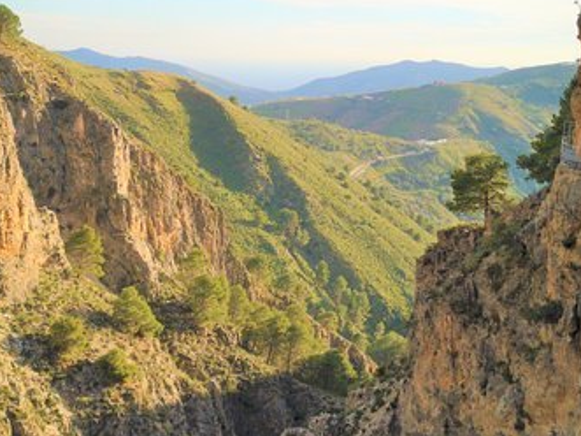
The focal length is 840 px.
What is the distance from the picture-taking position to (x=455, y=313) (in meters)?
46.5

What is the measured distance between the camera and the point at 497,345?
4344cm

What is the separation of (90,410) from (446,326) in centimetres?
3962

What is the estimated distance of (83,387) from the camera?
76.1m

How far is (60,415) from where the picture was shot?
7263 cm

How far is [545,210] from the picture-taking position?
140 feet

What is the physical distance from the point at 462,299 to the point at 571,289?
8.09 meters

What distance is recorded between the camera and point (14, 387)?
7105cm

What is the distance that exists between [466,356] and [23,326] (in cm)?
4610

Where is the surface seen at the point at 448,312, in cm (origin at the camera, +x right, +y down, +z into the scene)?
(879, 522, 4690)

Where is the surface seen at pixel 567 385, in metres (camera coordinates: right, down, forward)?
(12.55, 7.58, 38.16)

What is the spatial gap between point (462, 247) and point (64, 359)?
40.6m

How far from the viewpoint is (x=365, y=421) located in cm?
5574

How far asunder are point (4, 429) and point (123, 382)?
12.5m

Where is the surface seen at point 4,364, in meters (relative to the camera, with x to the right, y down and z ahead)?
(-24.31, 12.45, 71.73)

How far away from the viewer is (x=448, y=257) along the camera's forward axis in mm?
52662

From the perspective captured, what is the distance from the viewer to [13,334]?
75.3m
